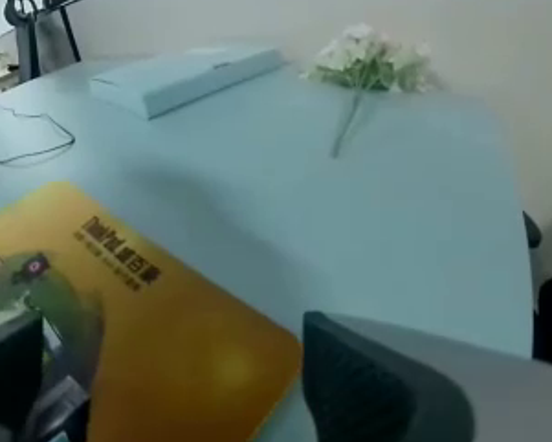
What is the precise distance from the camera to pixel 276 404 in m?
0.129

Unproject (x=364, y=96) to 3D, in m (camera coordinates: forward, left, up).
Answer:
(0.410, -0.141, 0.180)

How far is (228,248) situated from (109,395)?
118 mm

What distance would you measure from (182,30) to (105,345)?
2.480 ft

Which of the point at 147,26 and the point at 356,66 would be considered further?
the point at 147,26

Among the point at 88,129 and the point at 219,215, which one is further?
the point at 88,129

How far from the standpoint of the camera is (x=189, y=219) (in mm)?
213

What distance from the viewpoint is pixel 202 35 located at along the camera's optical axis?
0.587m

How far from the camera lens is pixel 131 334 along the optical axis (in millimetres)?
138

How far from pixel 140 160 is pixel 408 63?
1.332 feet

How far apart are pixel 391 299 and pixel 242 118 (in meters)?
0.268

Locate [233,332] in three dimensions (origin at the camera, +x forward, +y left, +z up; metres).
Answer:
(0.152, 0.020, -0.062)

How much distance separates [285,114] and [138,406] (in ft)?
1.124

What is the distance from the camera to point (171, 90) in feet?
1.136

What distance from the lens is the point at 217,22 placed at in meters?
0.551

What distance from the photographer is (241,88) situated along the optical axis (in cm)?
42.5

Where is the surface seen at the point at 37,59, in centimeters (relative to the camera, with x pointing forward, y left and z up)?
(69.8, 91.6, 65.4)

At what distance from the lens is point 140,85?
338 mm

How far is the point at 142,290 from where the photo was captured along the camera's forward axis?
0.160 m

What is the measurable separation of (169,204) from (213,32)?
0.567 m

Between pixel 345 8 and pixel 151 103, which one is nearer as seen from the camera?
pixel 151 103

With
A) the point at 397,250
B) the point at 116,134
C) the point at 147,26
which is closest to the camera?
the point at 397,250

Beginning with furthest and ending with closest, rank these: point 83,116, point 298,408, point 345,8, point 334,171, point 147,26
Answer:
1. point 147,26
2. point 345,8
3. point 83,116
4. point 334,171
5. point 298,408
